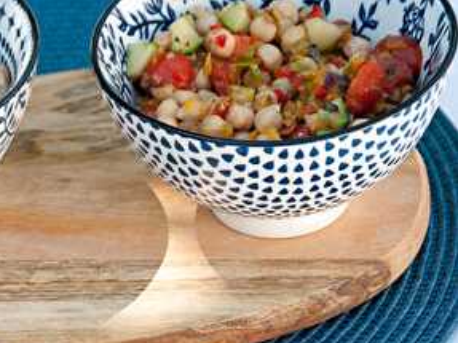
Let me know the length of the bowl foot located at [280, 224].
(A) 5.3cm
(B) 7.6cm
Answer: (A)
Tell me the distance from the viewpoint to the bowl foot located at [280, 224].
(A) 317.5cm
(B) 73.7cm
(C) 658.8cm
(D) 153.0cm
Answer: (B)
How far is the red tomato piece located at [366, 88] from me, looking through this camera?
(A) 541.3cm
(B) 143.3cm
(C) 73.7cm
(D) 278.5cm
Answer: (C)
